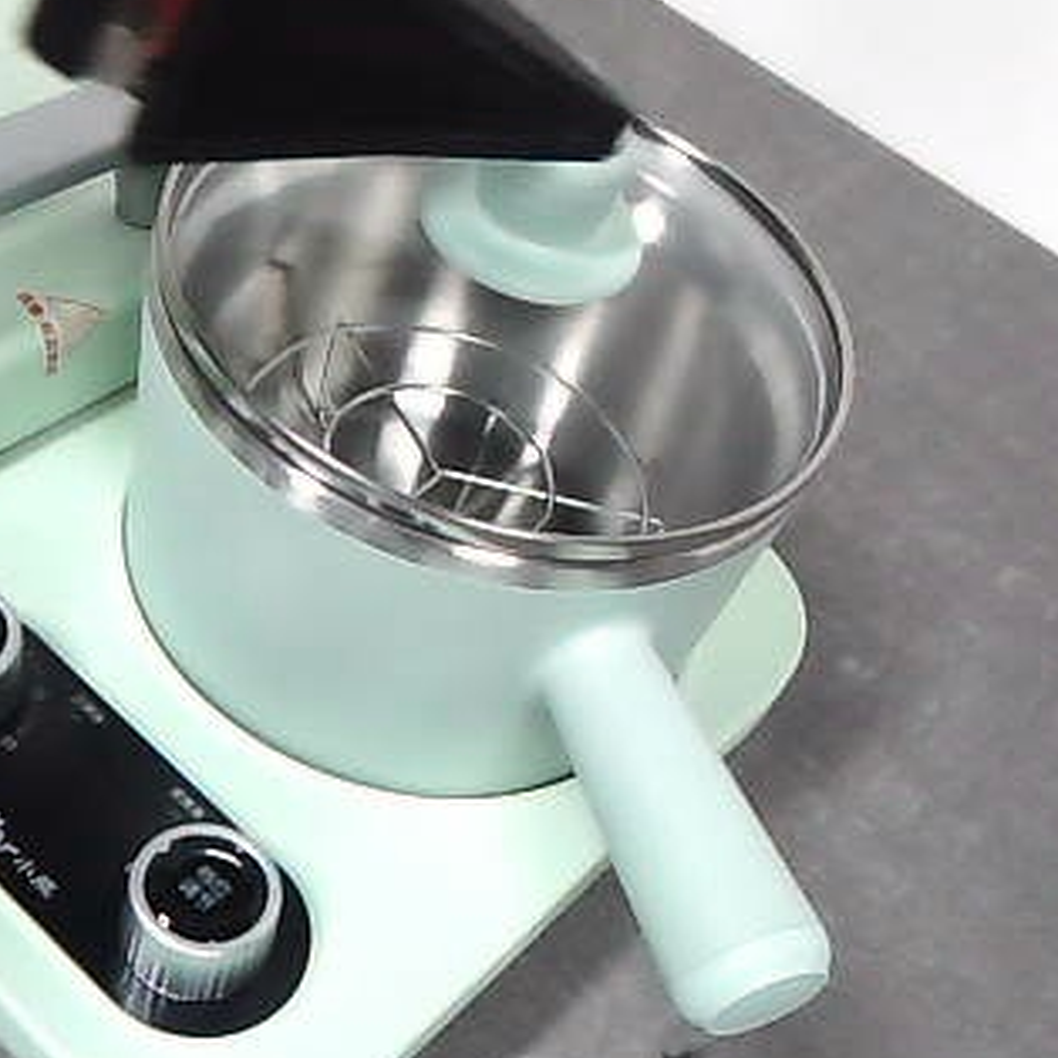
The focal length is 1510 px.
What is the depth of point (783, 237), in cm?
36.1
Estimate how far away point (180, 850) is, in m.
0.325
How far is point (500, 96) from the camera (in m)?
0.286
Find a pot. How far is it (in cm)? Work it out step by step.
Pixel: (483, 419)
Opposite edges: (131, 562), (737, 583)
Size in the image = √((737 - 131)² + (583 - 562)²) = 606 px
True size ≈ 14.3 cm
Depth = focal length × true size / size in the image = 1510 × 14.3 / 606 = 35.6 cm
